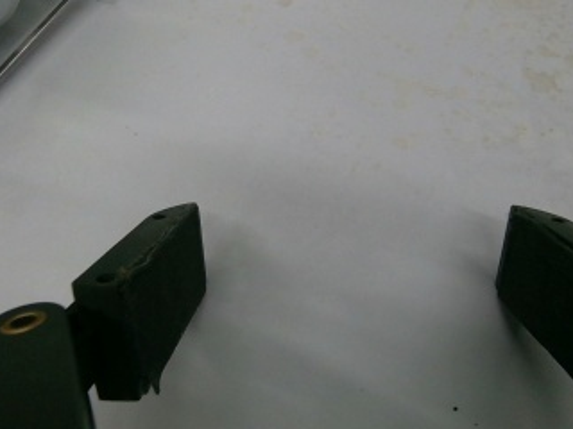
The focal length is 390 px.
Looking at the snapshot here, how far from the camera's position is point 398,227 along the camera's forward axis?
0.144 meters

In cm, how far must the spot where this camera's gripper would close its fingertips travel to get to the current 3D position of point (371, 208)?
4.1

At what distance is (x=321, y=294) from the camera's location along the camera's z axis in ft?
0.453

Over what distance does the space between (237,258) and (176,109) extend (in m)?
0.077

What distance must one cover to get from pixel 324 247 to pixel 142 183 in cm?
8.0

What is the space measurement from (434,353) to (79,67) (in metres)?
0.202

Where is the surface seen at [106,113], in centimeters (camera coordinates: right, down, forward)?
(-8.1, -4.6, 18.3)

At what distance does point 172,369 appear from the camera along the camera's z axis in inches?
5.25

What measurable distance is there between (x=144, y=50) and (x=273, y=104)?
74mm

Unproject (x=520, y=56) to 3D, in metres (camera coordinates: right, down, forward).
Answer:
(0.107, -0.072, 0.168)

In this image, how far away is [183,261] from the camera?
0.093 meters

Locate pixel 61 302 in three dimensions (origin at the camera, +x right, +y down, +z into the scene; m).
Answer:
(-0.077, 0.031, 0.140)

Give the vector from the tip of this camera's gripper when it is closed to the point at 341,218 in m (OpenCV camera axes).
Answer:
(0.003, -0.005, 0.037)

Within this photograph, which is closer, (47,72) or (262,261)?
(262,261)

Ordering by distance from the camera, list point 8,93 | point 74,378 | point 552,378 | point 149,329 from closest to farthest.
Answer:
1. point 74,378
2. point 149,329
3. point 552,378
4. point 8,93

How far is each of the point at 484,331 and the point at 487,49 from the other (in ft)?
0.420

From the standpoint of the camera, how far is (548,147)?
0.149 meters

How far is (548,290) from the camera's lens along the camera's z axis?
0.265 feet

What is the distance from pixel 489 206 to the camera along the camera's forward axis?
0.143 meters

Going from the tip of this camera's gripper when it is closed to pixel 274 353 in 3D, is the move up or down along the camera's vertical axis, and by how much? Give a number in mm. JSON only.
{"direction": "down", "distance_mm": 40}

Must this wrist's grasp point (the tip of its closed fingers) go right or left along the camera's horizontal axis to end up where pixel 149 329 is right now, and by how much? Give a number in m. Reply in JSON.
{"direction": "left", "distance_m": 0.044}

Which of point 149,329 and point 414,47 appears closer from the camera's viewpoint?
point 149,329

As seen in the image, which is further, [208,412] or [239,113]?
[239,113]

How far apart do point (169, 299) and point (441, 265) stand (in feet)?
0.315

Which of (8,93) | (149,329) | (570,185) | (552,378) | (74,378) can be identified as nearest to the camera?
(74,378)

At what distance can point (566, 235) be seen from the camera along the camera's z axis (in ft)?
0.258

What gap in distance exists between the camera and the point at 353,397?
124mm
